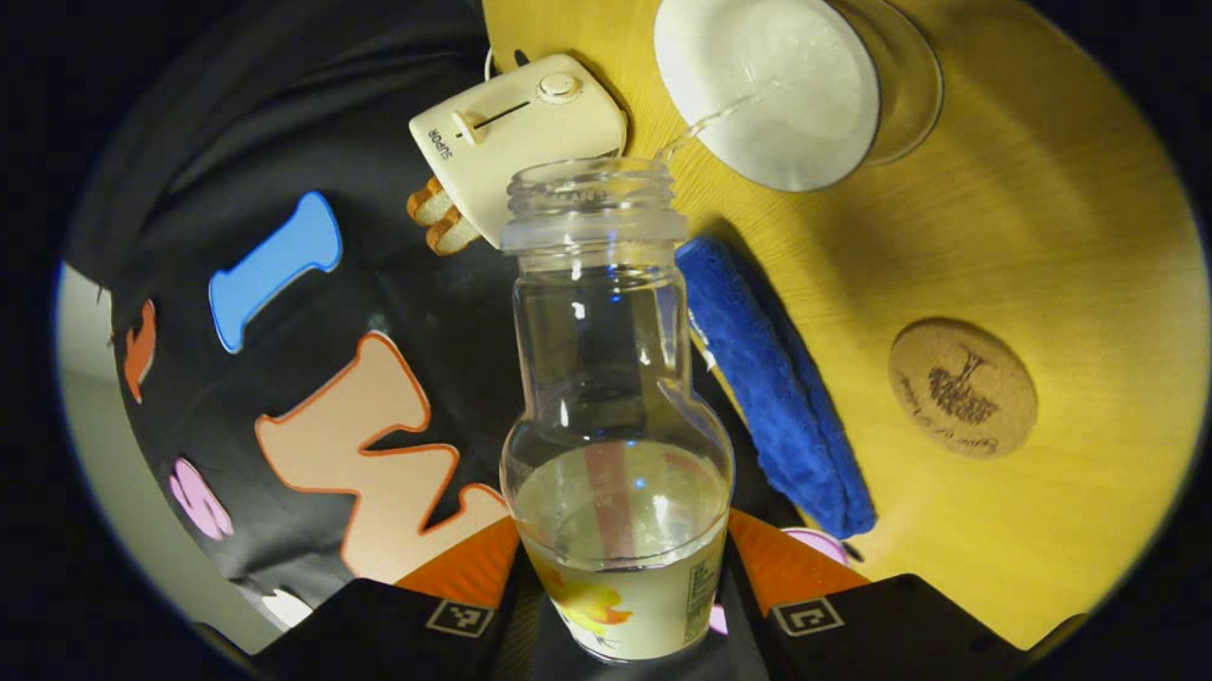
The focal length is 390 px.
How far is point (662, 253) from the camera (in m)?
0.080
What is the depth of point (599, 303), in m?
0.077
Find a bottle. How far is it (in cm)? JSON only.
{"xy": [618, 458], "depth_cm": 8.2}
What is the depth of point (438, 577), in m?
0.082
